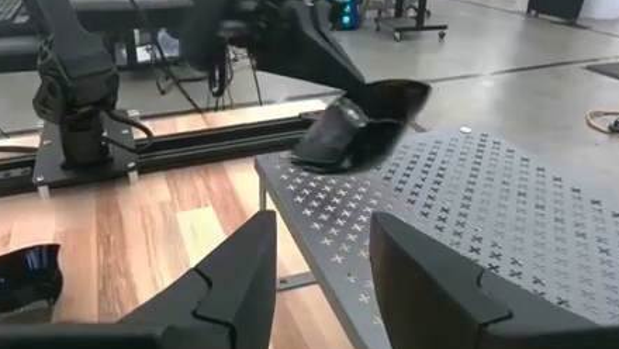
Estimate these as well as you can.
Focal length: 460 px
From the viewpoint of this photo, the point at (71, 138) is 55.4 cm away.
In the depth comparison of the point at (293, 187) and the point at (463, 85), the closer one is the point at (293, 187).
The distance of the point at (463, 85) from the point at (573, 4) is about 257.9 cm.
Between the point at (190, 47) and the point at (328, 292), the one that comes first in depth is the point at (328, 292).
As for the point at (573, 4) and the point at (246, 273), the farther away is the point at (573, 4).
